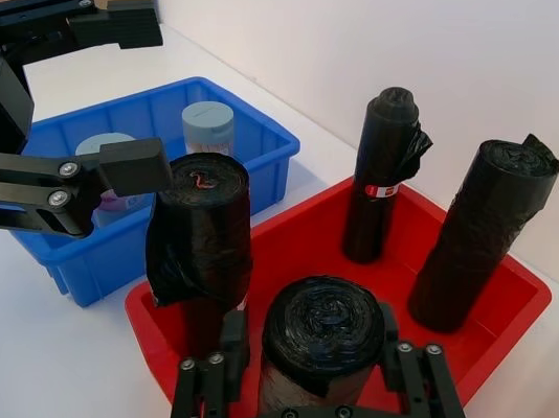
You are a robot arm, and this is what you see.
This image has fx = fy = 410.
- straight-line distance the surface at column 366, row 190 to the surface at column 91, row 400 (m): 0.245
- closest between the surface at column 511, row 173 and the surface at column 366, row 190: surface at column 511, row 173
- closer to viewer the surface at column 128, row 248 vs the surface at column 168, row 133: surface at column 128, row 248
- which nearer the surface at column 455, row 181 vs the surface at column 61, row 347: surface at column 61, row 347
- measured depth of the surface at column 91, row 400 (m): 0.286
- the surface at column 61, row 347–the surface at column 511, row 173 distance (m): 0.327
